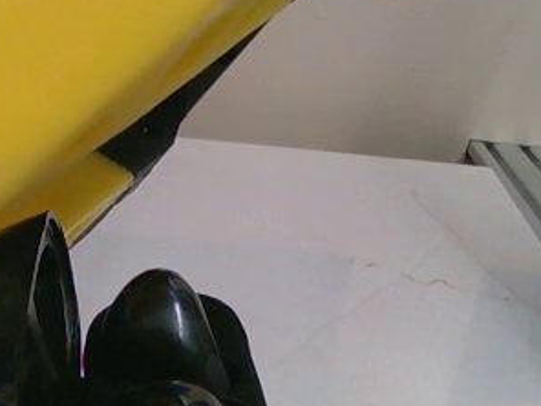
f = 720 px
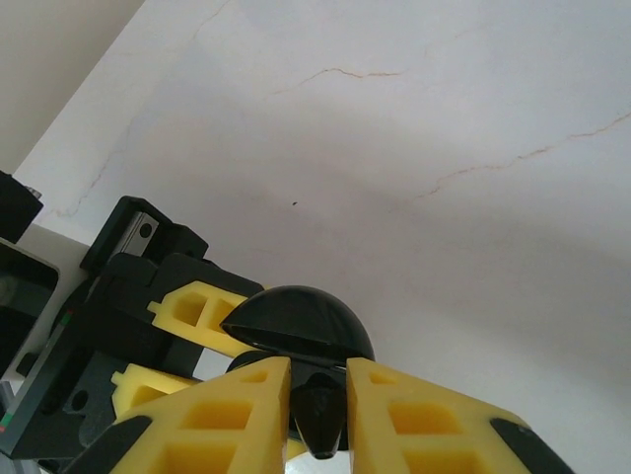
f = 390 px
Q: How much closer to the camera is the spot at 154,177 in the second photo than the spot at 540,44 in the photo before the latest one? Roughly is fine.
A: 23 cm
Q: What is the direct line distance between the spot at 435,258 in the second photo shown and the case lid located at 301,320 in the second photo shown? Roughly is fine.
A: about 15 cm
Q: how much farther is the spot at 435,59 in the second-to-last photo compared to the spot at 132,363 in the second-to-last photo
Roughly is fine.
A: about 55 cm
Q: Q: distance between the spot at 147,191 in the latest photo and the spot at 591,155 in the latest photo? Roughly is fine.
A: about 36 cm
